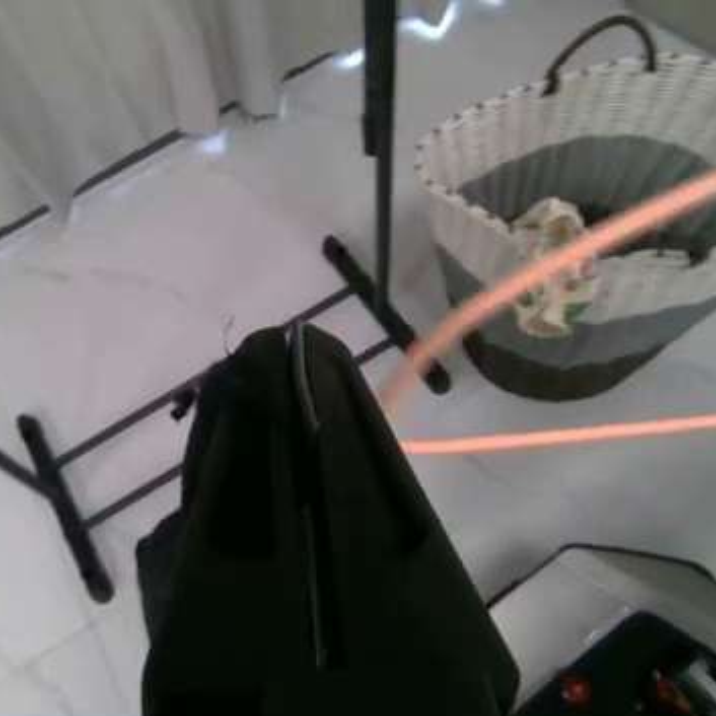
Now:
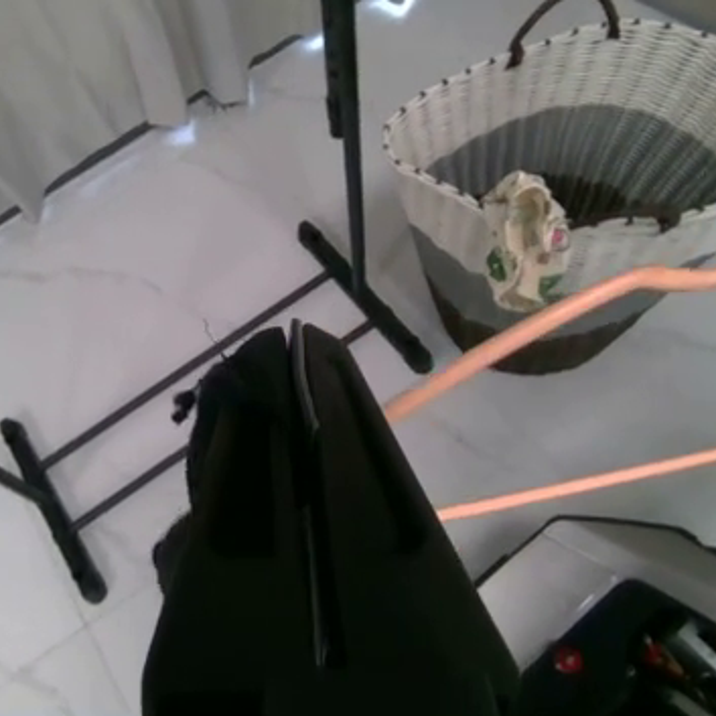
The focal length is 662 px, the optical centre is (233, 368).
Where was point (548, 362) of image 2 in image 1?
[568, 389]
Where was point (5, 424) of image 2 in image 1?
[22, 420]
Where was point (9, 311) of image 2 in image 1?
[32, 308]
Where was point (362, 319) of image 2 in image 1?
[382, 336]
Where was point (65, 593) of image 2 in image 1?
[73, 591]
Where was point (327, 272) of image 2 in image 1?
[350, 288]
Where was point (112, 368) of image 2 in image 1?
[131, 370]
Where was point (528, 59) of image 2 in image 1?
[564, 88]
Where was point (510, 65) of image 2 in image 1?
[545, 93]
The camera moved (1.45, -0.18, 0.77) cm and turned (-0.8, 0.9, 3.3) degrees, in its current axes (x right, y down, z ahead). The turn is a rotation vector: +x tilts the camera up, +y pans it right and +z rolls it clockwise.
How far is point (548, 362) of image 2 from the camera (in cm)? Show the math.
Same point in image 1: (568, 389)
Lens distortion: small
With the camera's turn undone = (568, 389) rotated by (0.8, -0.9, -3.3) degrees = (555, 361)
Parallax in x = 555 − 548 = 7 px, too small to triangulate
Depth ≈ 112.9 cm
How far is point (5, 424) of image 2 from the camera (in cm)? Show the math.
Same point in image 1: (22, 420)
Lens distortion: small
With the camera's turn undone = (22, 420) rotated by (0.8, -0.9, -3.3) degrees = (14, 423)
Parallax in x = 14 − 5 = 9 px, too small to triangulate
Depth ≈ 128.7 cm
